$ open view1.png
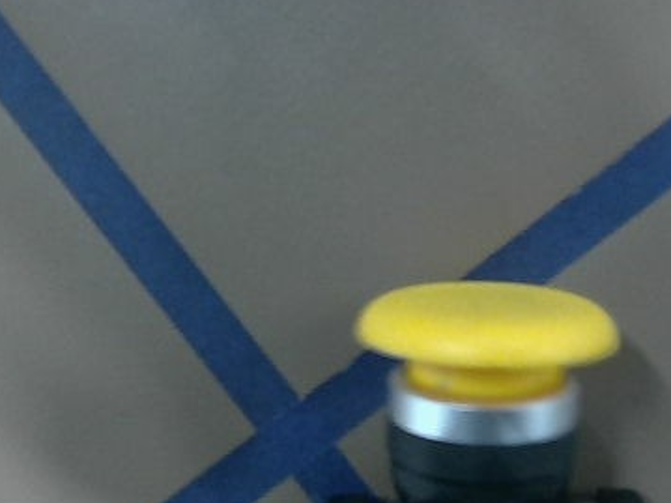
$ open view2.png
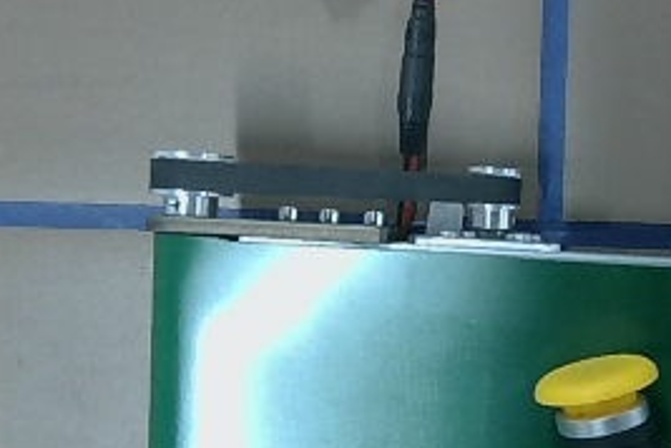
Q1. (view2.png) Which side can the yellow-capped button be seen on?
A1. right

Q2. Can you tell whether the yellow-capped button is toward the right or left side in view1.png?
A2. right

